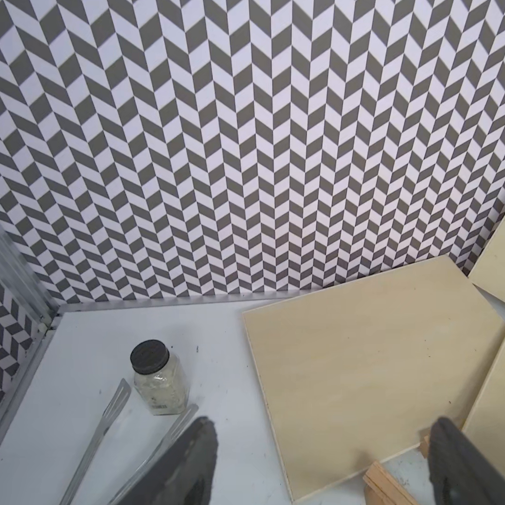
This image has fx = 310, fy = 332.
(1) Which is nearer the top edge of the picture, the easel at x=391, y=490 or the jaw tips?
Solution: the jaw tips
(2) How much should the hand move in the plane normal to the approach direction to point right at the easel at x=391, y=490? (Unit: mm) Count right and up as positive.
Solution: [+114, -297]
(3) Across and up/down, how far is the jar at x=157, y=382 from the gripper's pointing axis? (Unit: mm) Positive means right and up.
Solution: [-184, -221]
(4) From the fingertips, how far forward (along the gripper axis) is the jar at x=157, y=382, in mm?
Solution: 249
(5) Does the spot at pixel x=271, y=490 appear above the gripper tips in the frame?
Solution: no
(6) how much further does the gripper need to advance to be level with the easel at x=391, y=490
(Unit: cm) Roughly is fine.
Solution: 16
